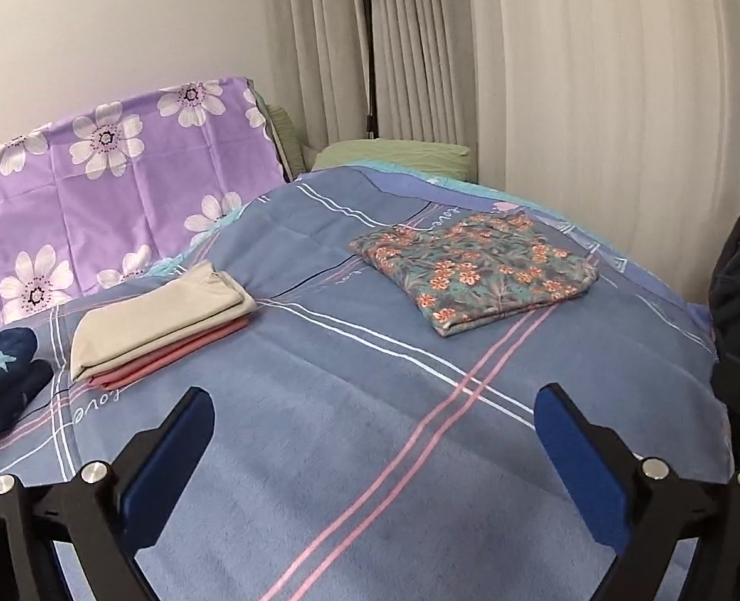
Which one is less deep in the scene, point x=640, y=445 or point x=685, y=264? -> Point x=640, y=445 is the nearer one.
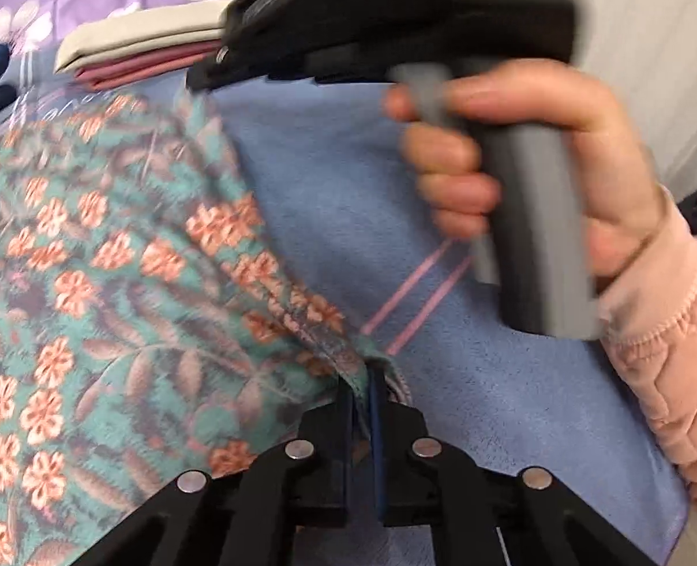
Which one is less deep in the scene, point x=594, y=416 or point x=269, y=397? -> Point x=269, y=397 is the nearer one.
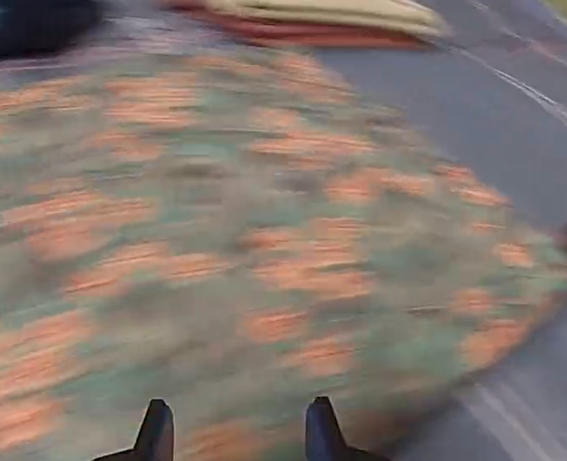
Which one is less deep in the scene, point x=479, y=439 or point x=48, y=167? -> Point x=479, y=439 is the nearer one.
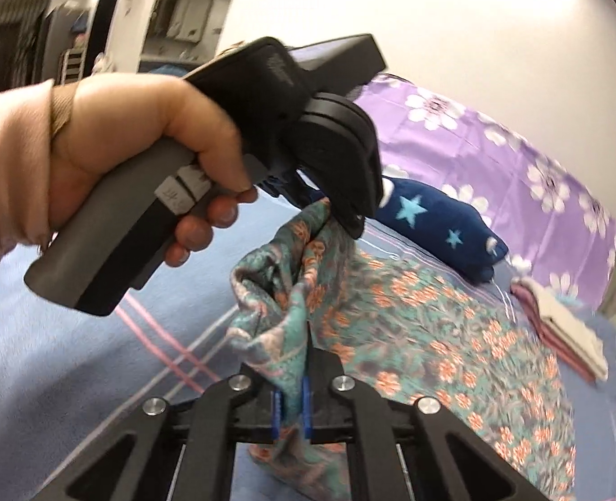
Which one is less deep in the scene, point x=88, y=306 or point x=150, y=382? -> Point x=88, y=306 is the nearer one.
